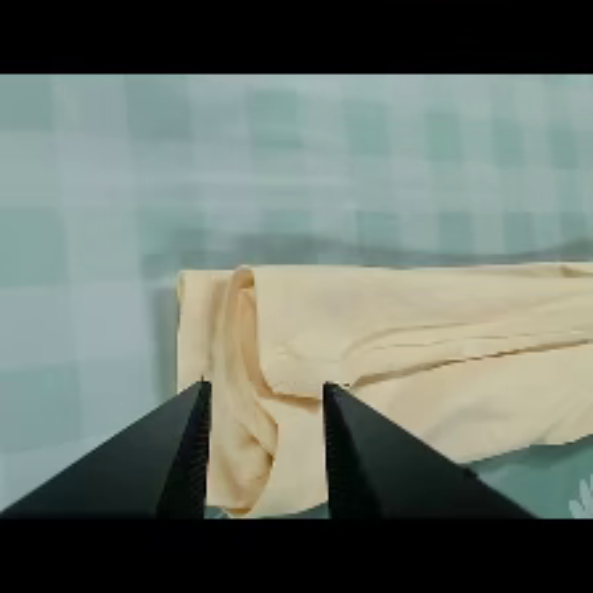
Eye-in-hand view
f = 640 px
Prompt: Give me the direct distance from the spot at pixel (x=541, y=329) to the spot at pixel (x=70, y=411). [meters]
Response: around 0.343 m

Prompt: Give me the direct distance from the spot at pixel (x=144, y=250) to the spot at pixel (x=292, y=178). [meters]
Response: around 0.115 m

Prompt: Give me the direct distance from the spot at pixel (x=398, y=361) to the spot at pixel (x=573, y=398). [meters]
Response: around 0.170 m

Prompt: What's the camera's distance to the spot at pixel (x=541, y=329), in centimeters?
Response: around 47.8 cm

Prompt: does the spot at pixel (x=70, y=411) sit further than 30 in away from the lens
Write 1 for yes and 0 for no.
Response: 0

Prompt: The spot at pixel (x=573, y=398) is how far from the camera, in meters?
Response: around 0.480 m

